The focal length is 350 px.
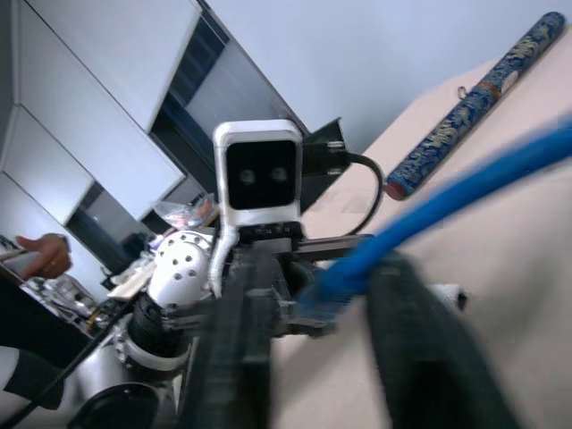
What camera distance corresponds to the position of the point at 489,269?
0.835 feet

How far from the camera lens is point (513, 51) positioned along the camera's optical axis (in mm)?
472

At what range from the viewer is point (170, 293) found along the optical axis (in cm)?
27.9

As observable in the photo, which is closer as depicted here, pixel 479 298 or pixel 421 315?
pixel 421 315

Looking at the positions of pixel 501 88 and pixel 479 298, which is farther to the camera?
pixel 501 88

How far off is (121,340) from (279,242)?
18.3 cm

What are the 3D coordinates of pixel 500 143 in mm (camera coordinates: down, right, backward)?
(-78, 240, -383)

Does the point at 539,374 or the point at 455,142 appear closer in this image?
the point at 539,374

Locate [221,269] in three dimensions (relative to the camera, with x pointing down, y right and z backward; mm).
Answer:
(31, -33, -197)

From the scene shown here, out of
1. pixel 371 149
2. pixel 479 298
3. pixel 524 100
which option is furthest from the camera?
pixel 371 149

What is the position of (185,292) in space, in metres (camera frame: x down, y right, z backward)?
(0.062, -0.076, -0.280)

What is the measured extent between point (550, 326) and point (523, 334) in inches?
0.57

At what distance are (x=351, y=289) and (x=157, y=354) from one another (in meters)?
0.26

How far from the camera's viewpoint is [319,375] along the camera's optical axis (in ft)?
0.97

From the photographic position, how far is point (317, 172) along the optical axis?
8.45 inches

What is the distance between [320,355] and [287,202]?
6.86 inches

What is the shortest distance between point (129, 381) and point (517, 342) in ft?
0.92

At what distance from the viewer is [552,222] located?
0.25 m

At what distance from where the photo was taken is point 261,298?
0.07 m

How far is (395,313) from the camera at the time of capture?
6.8cm

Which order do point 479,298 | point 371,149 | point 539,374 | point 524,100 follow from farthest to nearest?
1. point 371,149
2. point 524,100
3. point 479,298
4. point 539,374

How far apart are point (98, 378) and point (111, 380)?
10 mm

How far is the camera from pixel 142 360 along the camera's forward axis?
0.29 metres
